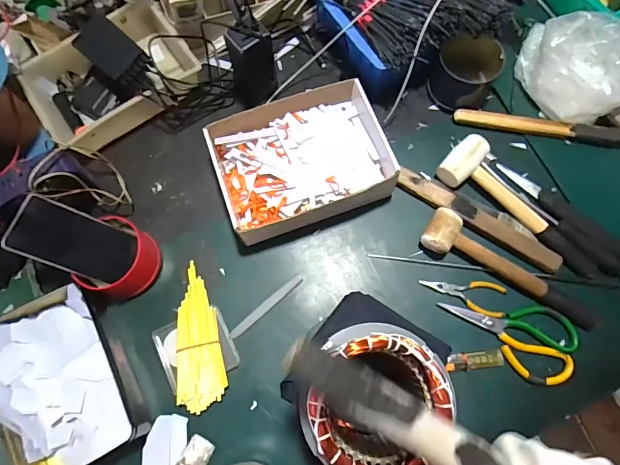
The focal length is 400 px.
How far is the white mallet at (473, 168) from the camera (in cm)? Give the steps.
Edges: (440, 163), (599, 272)
Actual span across the view ~ 28.3 cm
Span in the image = sqrt((599 - 440)**2 + (272 - 163)**2) = 193 px
Distance = focal length * actual span / span in the image = 400 * 28.3 / 193 = 58.7 cm
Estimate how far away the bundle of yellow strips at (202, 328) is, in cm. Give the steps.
Edges: (192, 260), (191, 414)
Actual span across the view ~ 21.3 cm
Span in the image = sqrt((192 - 191)**2 + (414 - 260)**2) = 154 px
Distance = focal length * actual span / span in the image = 400 * 21.3 / 154 = 55.3 cm
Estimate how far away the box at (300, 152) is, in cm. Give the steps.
Edges: (219, 187), (383, 130)
Actual span across the view ~ 26.1 cm
Span in the image = sqrt((383 - 219)**2 + (187 - 130)**2) = 174 px
Distance = focal length * actual span / span in the image = 400 * 26.1 / 174 = 60.0 cm
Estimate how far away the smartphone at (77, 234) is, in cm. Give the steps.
Edges: (11, 220), (132, 263)
Actual span across the view ~ 17.2 cm
Span in the image = sqrt((132 - 11)**2 + (263 - 220)**2) = 128 px
Distance = focal length * actual span / span in the image = 400 * 17.2 / 128 = 53.8 cm
